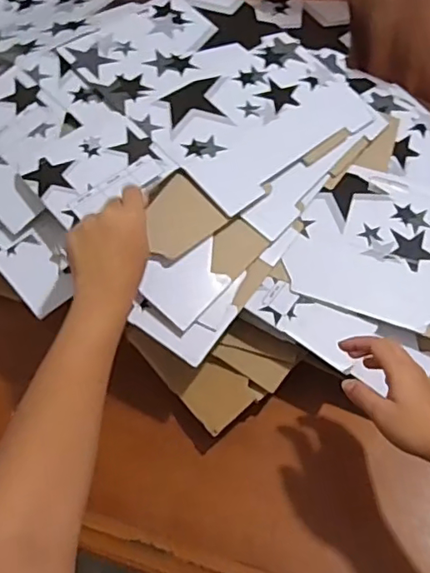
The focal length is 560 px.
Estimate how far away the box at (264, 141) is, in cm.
71.2
